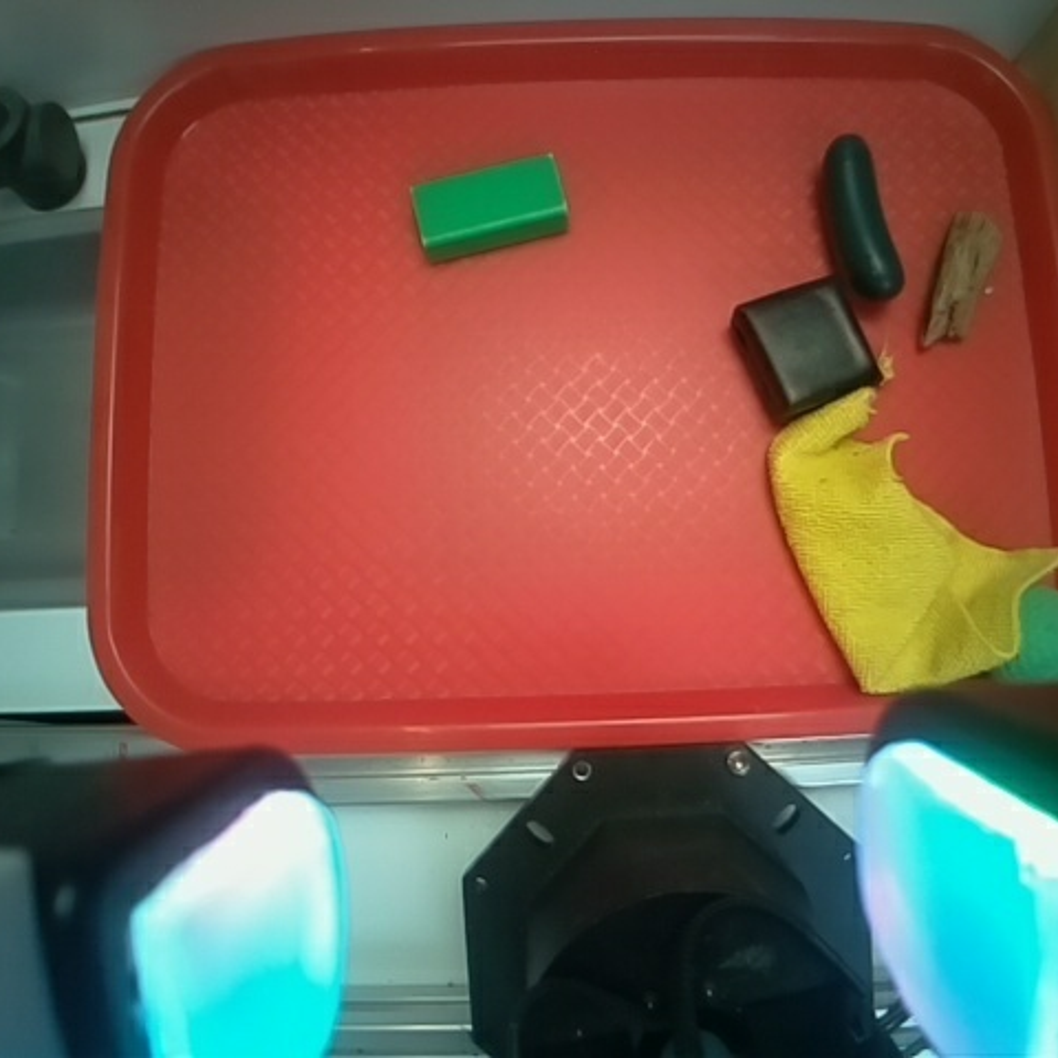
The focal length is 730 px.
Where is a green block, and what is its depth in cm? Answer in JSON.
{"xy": [490, 208], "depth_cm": 29.7}
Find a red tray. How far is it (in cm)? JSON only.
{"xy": [146, 441], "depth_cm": 29.6}
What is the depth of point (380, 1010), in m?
0.290
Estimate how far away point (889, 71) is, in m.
0.313
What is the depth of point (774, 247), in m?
0.307
